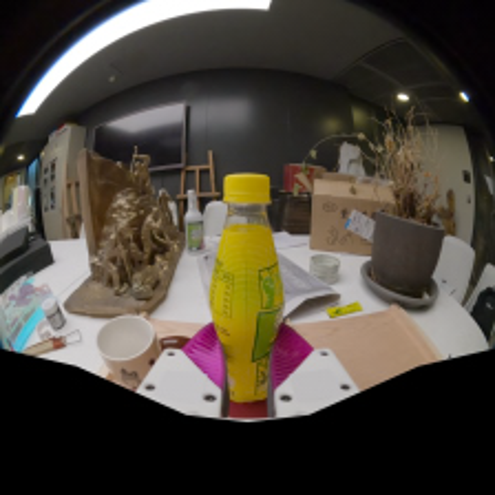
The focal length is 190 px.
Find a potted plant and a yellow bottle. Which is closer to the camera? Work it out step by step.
Potted plant: pixel (405, 248), depth ≈ 31.9 cm
Yellow bottle: pixel (246, 290), depth ≈ 10.1 cm
Comparison: 10.1 < 31.9
Answer: yellow bottle
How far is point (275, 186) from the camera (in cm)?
223.1
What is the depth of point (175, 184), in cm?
218.0
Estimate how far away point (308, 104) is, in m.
1.980
